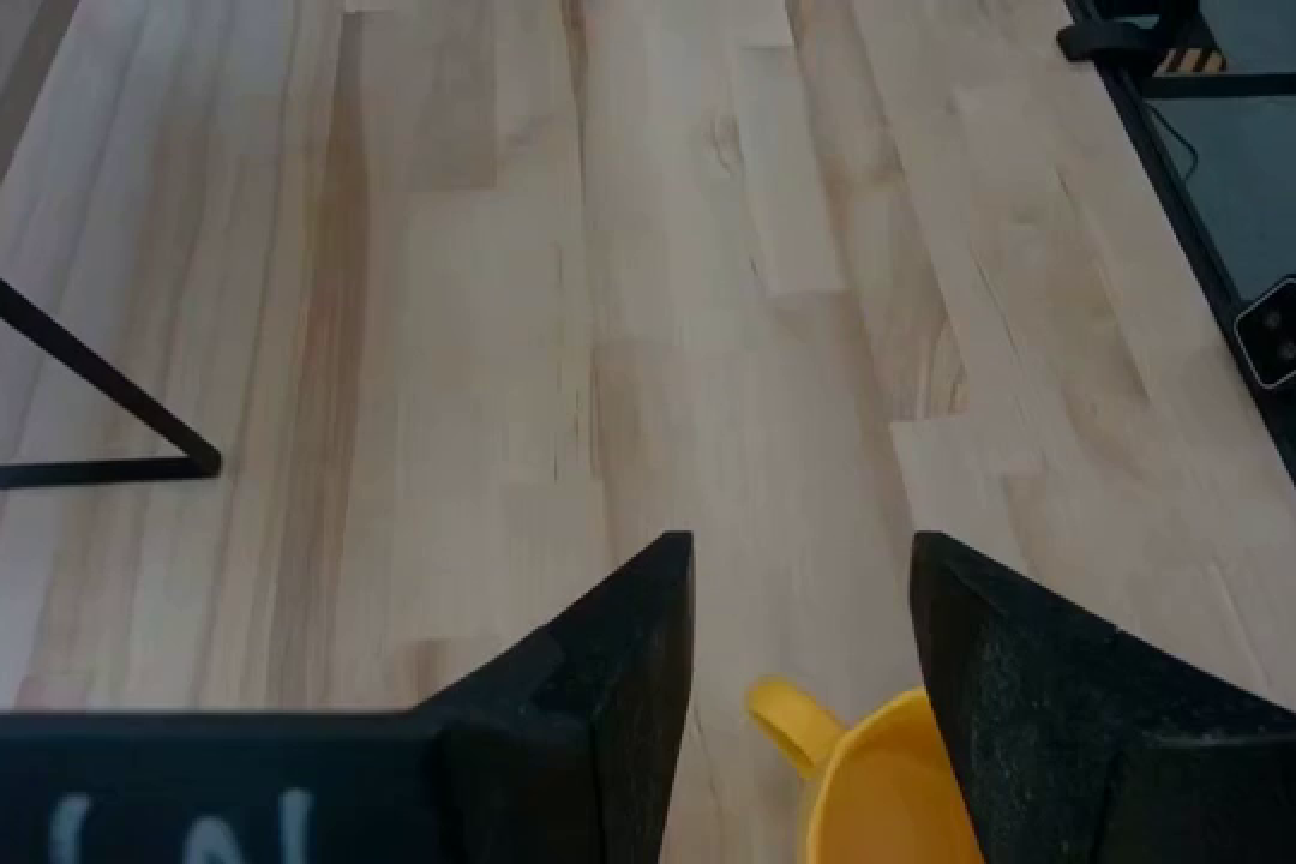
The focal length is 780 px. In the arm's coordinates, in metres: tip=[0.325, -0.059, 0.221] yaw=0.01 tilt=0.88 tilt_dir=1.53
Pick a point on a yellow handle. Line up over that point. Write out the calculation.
Yellow handle: pixel (795, 721)
Going straight down, the gripper lands at: (742, 779)
Gap right in the picture ≈ 0.013 m
Gap up in the picture ≈ 0.008 m
Picture right, in the arm's axes = (cos(yaw), sin(yaw)) = (cos(0.01), sin(0.01)) = (1.000, 0.010)
Picture up, in the arm's axes = (-sin(yaw), cos(yaw)) = (-0.010, 1.000)
Move = gap right × picture right + gap up × picture up = 0.013 × (1.000, 0.010) + 0.008 × (-0.010, 1.000) = (0.013, 0.008) m
Goal = tip + move = (0.325, -0.059) + (0.013, 0.008) = (0.338, -0.051) m
Length of the move = √(0.013² + 0.008²) = 0.015 m
Lined up before moving (within 0.02 m)? 0.015 < 0.02, so yes
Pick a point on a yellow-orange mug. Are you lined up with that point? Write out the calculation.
Yellow-orange mug: pixel (886, 817)
Going straight down, the gripper lands at: (742, 779)
Gap right in the picture ≈ 0.056 m
Gap up in the picture ≈ -0.015 m
Picture right, in the arm's axes = (cos(yaw), sin(yaw)) = (cos(0.01), sin(0.01)) = (1.000, 0.010)
Picture up, in the arm's axes = (-sin(yaw), cos(yaw)) = (-0.010, 1.000)
Move = gap right × picture right + gap up × picture up = 0.056 × (1.000, 0.010) + (-0.015) × (-0.010, 1.000) = (0.056, -0.014) m
Goal = tip + move = (0.325, -0.059) + (0.056, -0.014) = (0.381, -0.073) m
Length of the move = √(0.056² + (-0.014)²) = 0.058 m
Lined up (within 0.02 m)? 0.058 ≥ 0.02, so no
